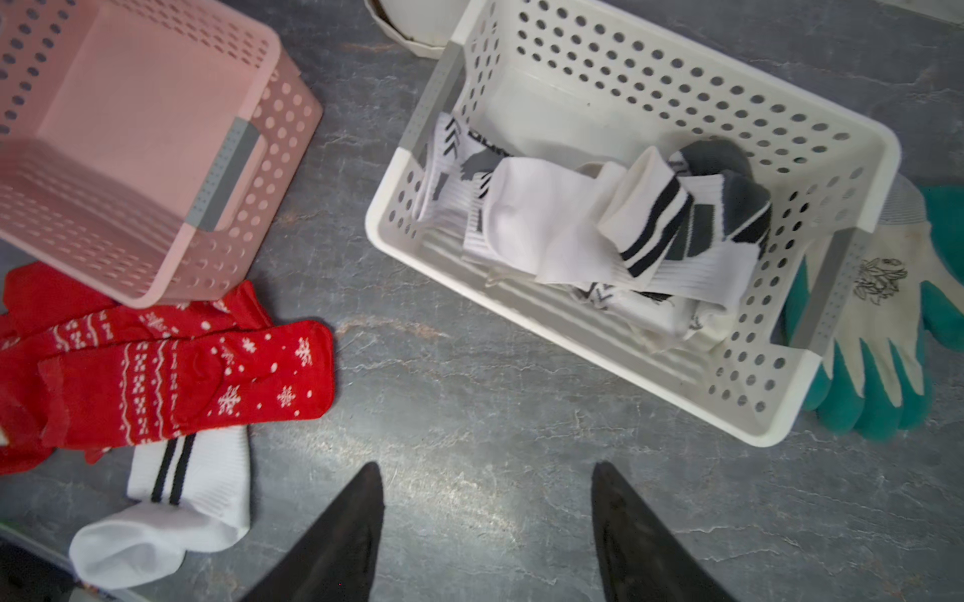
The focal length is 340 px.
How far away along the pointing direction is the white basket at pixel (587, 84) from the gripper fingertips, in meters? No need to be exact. The white basket at pixel (587, 84) is 0.27 meters ahead.
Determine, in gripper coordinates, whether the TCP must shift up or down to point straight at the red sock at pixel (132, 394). To aim directly at the red sock at pixel (132, 394), the end effector must shift, in its own frame, down.
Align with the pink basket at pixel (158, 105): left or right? From what I can see, left.
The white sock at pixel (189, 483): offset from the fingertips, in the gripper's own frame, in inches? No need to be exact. Measured from the fingertips in the gripper's own frame, the white sock at pixel (189, 483) lies 10 inches to the left, 7 inches down and 5 inches forward.
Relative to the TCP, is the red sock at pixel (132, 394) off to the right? No.
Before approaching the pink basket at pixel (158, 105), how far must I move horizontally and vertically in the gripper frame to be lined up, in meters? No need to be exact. The alignment correction needed for the pink basket at pixel (158, 105) in the end effector's frame is 0.32 meters to the left and 0.09 meters up.
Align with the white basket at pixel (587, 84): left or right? Right, that's it.
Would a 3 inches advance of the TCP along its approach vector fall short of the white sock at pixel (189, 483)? Yes.
